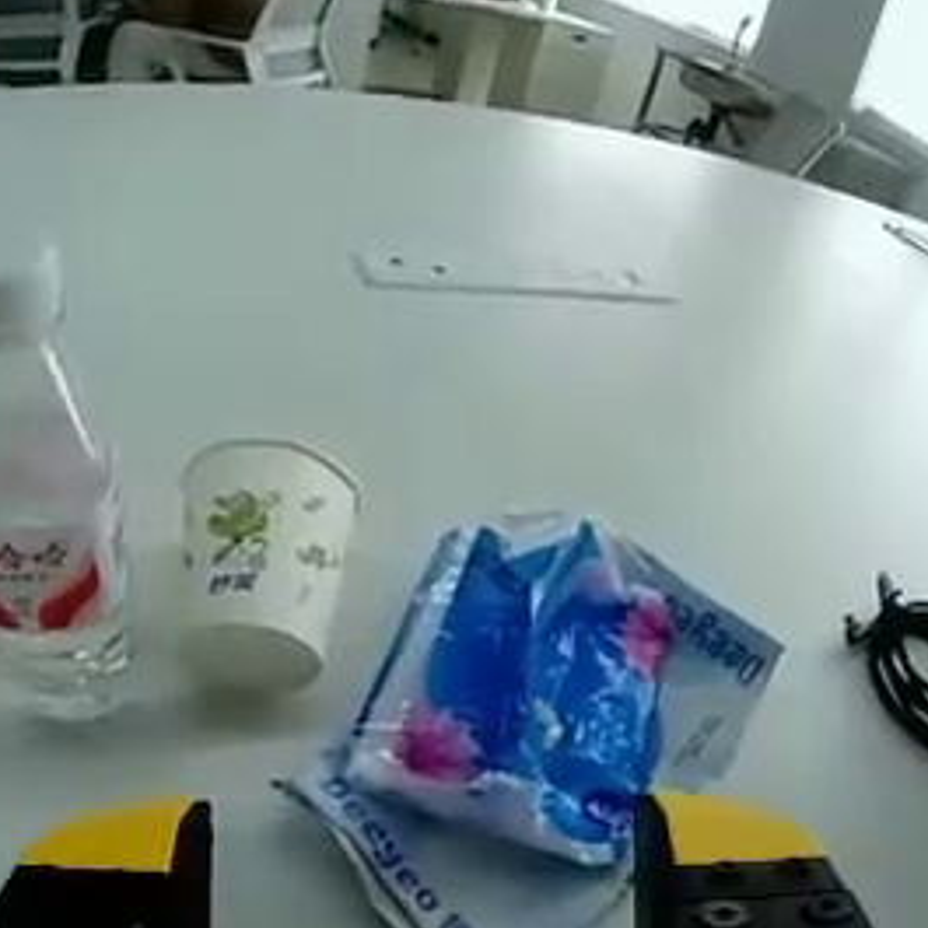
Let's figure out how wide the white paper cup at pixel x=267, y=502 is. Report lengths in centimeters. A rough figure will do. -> 6 cm
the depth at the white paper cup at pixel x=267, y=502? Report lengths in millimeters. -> 263 mm
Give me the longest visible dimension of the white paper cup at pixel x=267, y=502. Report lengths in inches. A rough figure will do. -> 4 in
